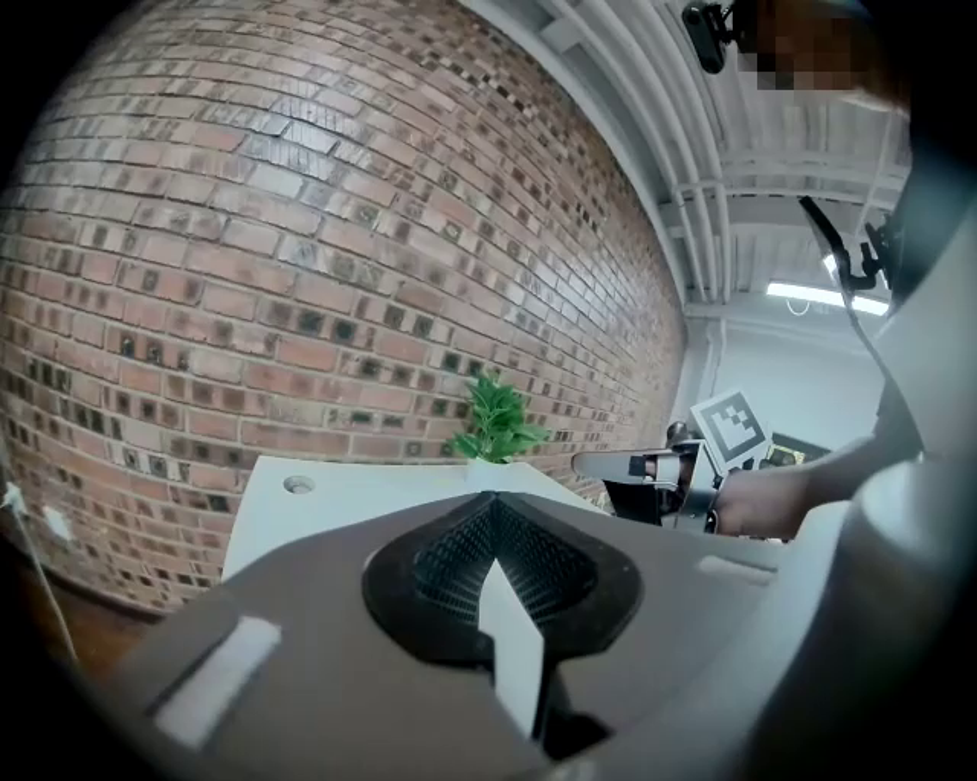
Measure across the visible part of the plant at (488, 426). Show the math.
True size ≈ 19.0 cm
Edge pixels: (457, 451), (522, 400)
Apparent size = √((522 - 457)² + (451 - 400)²) = 83 px
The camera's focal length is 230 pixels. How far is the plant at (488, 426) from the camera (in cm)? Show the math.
Depth = focal length · true size / apparent size = 230 · 19.0 / 83 = 52.7 cm
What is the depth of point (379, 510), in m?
0.36
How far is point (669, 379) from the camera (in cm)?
217.4
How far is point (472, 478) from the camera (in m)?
0.52
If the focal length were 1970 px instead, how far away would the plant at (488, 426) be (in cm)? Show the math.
Depth = focal length · true size / apparent size = 1970 · 19.0 / 83 = 451.0 cm
